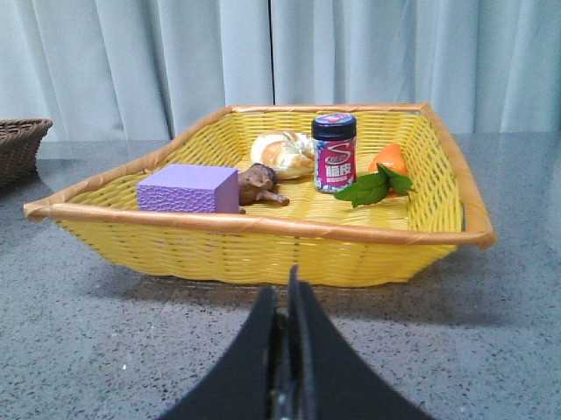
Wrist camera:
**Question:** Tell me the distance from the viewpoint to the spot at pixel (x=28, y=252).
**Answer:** ~39.1 cm

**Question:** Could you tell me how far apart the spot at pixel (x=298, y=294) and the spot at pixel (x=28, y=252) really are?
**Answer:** ~36.7 cm

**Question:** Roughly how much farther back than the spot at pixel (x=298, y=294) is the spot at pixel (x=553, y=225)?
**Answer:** ~28.4 cm

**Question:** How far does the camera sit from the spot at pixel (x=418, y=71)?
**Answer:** ~71.2 cm

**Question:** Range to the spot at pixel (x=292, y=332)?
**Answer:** ~9.2 cm

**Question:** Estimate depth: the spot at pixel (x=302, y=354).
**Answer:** ~8.0 cm

